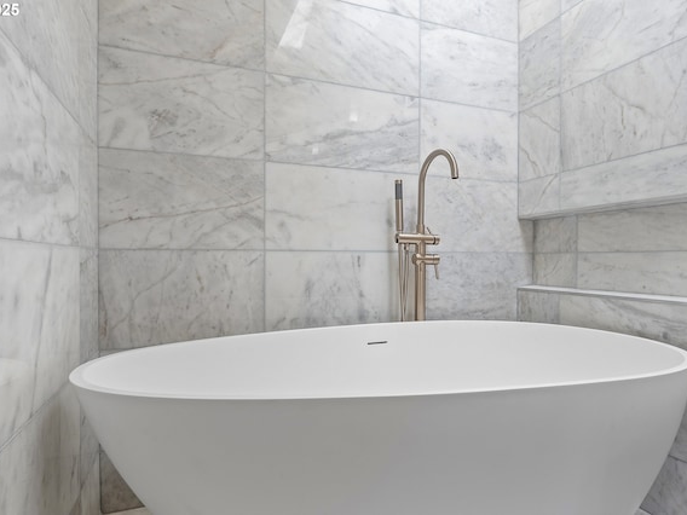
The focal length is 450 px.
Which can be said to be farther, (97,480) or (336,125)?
(336,125)

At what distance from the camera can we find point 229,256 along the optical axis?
156 cm

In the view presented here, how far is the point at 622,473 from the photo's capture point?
864 mm

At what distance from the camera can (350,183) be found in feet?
5.67

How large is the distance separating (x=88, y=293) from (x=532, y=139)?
1788mm

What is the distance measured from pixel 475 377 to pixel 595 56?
1265 mm

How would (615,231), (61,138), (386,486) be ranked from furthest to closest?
(615,231), (61,138), (386,486)

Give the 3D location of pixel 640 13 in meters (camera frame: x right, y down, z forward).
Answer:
(0.99, -0.82, 1.50)

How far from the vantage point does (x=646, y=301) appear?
1.39 meters

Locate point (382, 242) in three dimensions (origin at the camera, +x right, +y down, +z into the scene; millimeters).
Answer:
(155, -59, 1774)

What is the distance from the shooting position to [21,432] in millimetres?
695

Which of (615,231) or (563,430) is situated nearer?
(563,430)

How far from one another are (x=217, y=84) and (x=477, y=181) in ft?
3.66

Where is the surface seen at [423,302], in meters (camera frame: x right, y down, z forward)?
(0.30, 0.17, 1.70)

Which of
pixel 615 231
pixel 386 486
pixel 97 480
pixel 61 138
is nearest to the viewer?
pixel 386 486

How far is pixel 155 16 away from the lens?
1478 millimetres

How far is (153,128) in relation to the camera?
58.1 inches

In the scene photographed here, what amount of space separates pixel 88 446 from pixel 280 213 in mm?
908

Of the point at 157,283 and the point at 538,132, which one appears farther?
the point at 538,132

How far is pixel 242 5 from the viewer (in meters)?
1.57

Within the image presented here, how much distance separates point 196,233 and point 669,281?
5.13 feet

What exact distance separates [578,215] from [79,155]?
69.2 inches

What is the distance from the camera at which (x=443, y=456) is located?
73 cm
